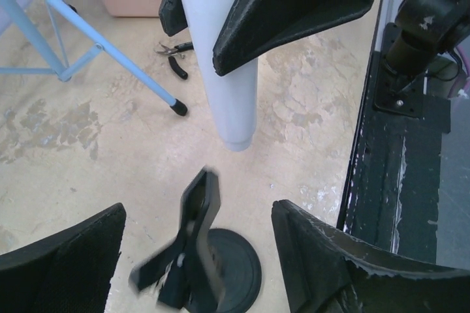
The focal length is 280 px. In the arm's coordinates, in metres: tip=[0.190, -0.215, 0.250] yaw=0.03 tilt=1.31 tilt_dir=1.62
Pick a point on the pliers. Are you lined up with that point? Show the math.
Pliers: at (179, 70)
Spot straight below the gripper: (203, 207)
Gap right in the picture ≈ -0.072 m
Gap up in the picture ≈ 0.314 m
Picture right, in the arm's axes = (cos(yaw), sin(yaw)) = (cos(0.03), sin(0.03)) = (1.000, 0.030)
Picture up, in the arm's axes = (-sin(yaw), cos(yaw)) = (-0.030, 1.000)
Move = gap right × picture right + gap up × picture up = -0.072 × (1.000, 0.030) + 0.314 × (-0.030, 1.000) = (-0.081, 0.312) m
Target = tip + move = (0.190, -0.215) + (-0.081, 0.312) = (0.109, 0.097) m
Length of the move = √((-0.081)² + 0.312²) = 0.322 m
Lined up (within 0.02 m)? 0.322 ≥ 0.02, so no
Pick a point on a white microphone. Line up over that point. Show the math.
White microphone: at (230, 85)
Spot straight below the gripper: (203, 207)
Gap right in the picture ≈ 0.017 m
Gap up in the picture ≈ 0.056 m
Picture right, in the arm's axes = (cos(yaw), sin(yaw)) = (cos(0.03), sin(0.03)) = (1.000, 0.030)
Picture up, in the arm's axes = (-sin(yaw), cos(yaw)) = (-0.030, 1.000)
Move = gap right × picture right + gap up × picture up = 0.017 × (1.000, 0.030) + 0.056 × (-0.030, 1.000) = (0.015, 0.057) m
Target = tip + move = (0.190, -0.215) + (0.015, 0.057) = (0.205, -0.158) m
Length of the move = √(0.015² + 0.057²) = 0.059 m
Lined up before the move (within 0.02 m)? 0.059 ≥ 0.02, so no
